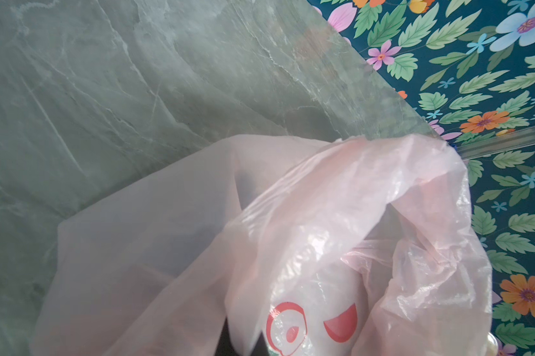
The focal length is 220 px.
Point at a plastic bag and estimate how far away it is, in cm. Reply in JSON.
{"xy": [349, 267], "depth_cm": 26.1}
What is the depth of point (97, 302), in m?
0.133
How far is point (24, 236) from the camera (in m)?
0.123
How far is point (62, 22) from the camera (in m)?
0.153
